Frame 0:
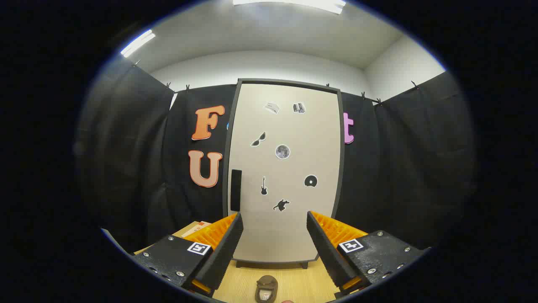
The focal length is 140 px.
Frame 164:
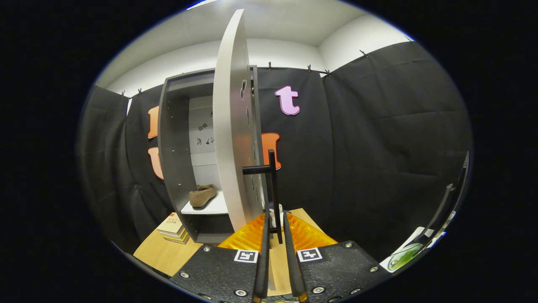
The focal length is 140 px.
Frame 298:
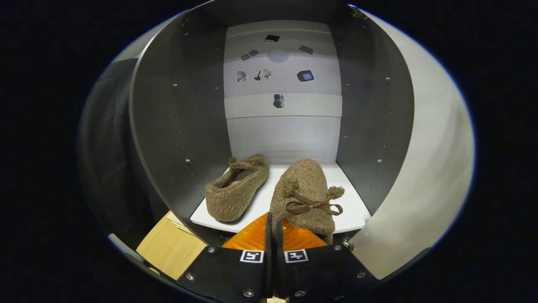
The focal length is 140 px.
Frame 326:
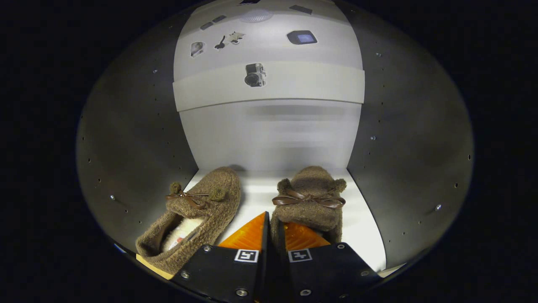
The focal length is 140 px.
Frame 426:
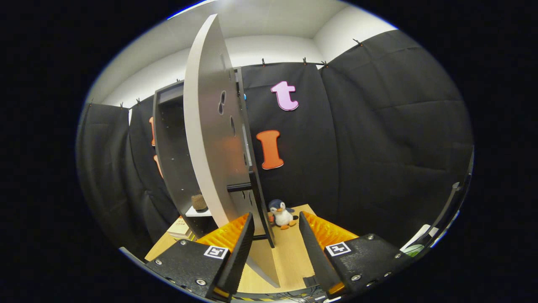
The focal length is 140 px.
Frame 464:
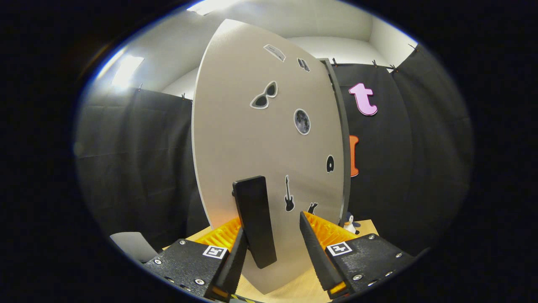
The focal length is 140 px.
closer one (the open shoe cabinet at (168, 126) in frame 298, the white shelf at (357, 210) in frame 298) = The open shoe cabinet
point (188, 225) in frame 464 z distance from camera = 0.907 meters
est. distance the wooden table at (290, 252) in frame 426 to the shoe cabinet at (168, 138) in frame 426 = 0.806 meters
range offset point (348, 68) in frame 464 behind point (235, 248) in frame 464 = 0.631 meters
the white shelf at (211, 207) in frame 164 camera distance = 0.465 meters
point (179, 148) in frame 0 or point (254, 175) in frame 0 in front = Point (254, 175) in frame 0
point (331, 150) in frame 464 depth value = 0.284 meters
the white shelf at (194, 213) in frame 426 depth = 0.457 meters
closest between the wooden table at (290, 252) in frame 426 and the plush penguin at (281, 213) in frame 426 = The wooden table
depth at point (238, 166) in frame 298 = 0.267 meters
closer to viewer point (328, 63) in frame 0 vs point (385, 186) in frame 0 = Point (385, 186) in frame 0
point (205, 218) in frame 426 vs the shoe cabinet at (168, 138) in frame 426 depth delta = 0.167 meters
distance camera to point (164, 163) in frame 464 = 0.861 meters
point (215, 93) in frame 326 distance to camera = 0.186 meters
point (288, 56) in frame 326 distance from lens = 0.152 meters
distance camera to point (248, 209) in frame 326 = 0.197 meters
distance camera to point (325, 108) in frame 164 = 0.998 meters
